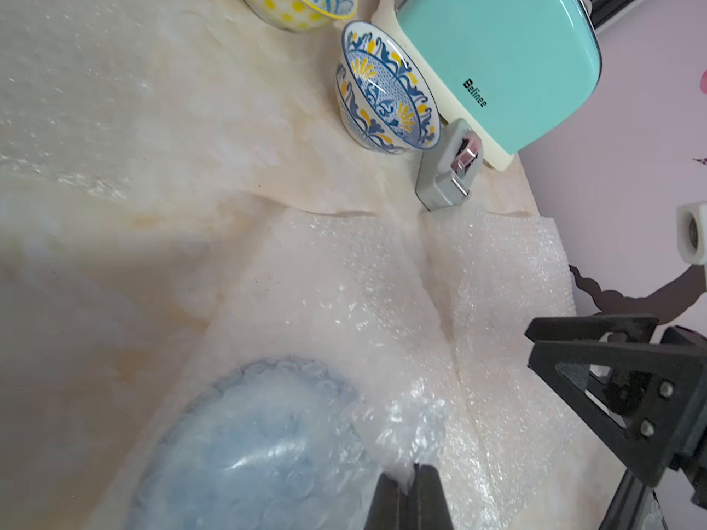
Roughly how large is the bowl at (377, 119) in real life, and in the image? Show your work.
True size ≈ 11.8 cm
Edge pixels: (368, 23), (398, 152)
Size in pixels = √((398 - 368)² + (152 - 23)²) = 132 px
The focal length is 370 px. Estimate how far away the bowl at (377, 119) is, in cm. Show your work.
Distance = focal length × true size / size in pixels = 370 × 11.8 / 132 = 33.1 cm
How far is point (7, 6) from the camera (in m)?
0.181
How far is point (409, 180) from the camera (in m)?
0.404
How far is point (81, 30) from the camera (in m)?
0.203
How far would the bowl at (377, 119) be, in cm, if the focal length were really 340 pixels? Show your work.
Distance = focal length × true size / size in pixels = 340 × 11.8 / 132 = 30.4 cm
